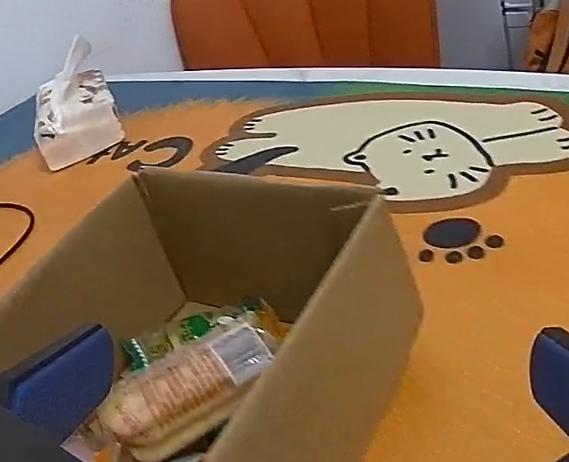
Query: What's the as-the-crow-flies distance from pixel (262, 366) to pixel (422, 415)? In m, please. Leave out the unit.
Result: 0.091
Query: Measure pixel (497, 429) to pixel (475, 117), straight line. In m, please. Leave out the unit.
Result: 0.309
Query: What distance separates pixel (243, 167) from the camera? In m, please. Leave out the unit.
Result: 0.557
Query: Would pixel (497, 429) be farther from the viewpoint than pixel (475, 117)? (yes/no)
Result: no
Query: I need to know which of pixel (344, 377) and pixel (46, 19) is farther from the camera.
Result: pixel (46, 19)
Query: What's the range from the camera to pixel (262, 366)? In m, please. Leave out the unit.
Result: 0.269
